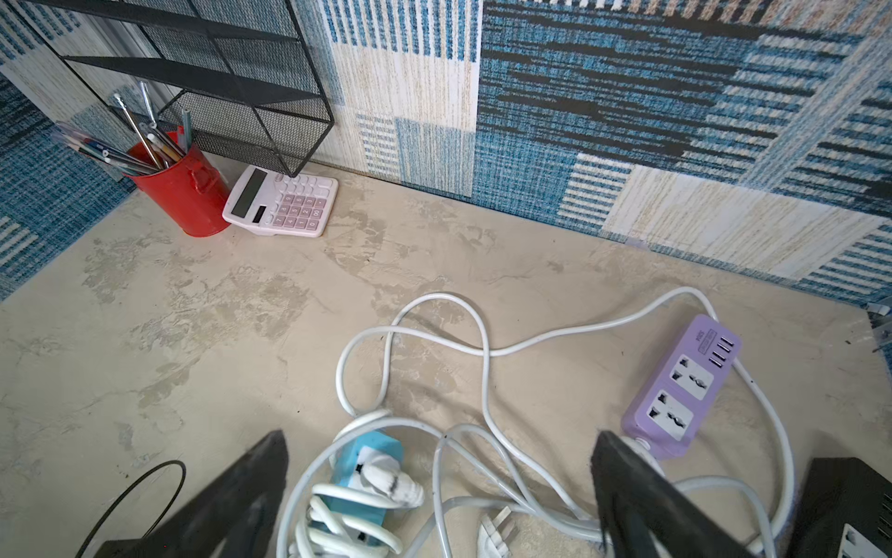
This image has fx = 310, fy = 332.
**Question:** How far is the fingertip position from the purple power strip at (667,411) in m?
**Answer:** 0.327 m

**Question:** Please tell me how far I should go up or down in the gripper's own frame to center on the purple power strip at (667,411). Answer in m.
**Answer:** 0.167 m down

